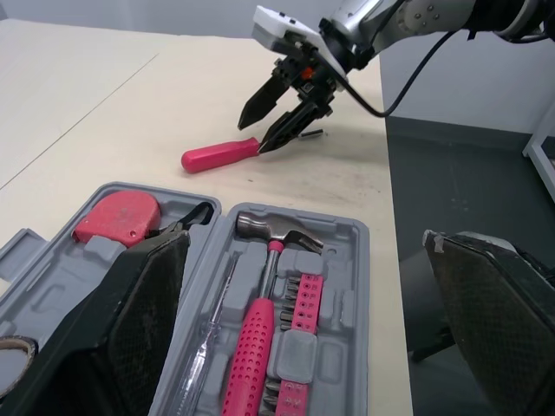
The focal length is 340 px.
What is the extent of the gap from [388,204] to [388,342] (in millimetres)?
140

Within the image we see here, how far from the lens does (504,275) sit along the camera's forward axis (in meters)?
0.069

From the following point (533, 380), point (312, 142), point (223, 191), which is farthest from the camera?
point (312, 142)

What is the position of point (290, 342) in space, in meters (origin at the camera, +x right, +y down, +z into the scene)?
(0.006, 0.084, 0.215)

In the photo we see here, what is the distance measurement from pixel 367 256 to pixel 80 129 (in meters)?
0.384

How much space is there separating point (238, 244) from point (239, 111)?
0.239m

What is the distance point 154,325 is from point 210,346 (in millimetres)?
162

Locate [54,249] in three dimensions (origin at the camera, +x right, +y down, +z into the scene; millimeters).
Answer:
(-179, 31, 266)

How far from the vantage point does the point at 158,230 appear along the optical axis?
0.289m

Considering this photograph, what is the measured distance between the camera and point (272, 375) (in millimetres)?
204

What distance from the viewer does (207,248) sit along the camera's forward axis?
269 millimetres

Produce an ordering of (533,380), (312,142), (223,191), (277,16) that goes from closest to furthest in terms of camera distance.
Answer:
1. (533,380)
2. (277,16)
3. (223,191)
4. (312,142)

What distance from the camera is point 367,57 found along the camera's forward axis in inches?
13.26

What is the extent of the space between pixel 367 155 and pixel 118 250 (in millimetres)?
274

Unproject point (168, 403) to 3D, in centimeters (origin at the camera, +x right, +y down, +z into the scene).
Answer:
(-6.5, 11.1, 19.4)

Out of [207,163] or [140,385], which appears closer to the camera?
[140,385]

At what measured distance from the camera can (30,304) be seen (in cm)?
24.3

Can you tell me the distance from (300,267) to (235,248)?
5.7 cm

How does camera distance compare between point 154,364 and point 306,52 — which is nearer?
point 154,364

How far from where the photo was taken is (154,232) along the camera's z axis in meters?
0.287

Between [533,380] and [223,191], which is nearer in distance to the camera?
[533,380]

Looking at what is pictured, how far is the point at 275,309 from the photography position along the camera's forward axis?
9.54 inches

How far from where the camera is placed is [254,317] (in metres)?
0.227
